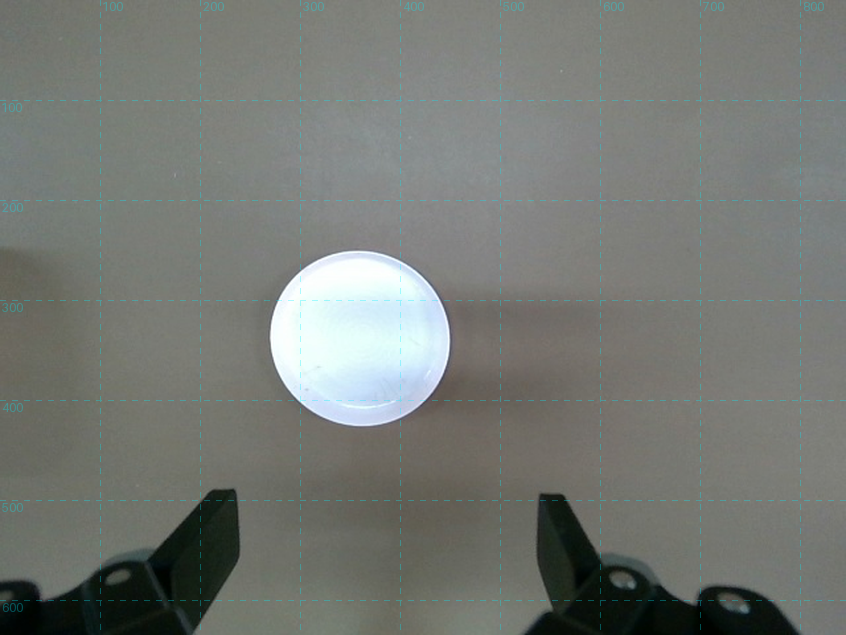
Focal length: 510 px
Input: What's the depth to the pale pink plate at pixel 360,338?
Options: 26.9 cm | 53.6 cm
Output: 53.6 cm
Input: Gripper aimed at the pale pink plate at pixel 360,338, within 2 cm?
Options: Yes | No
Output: No
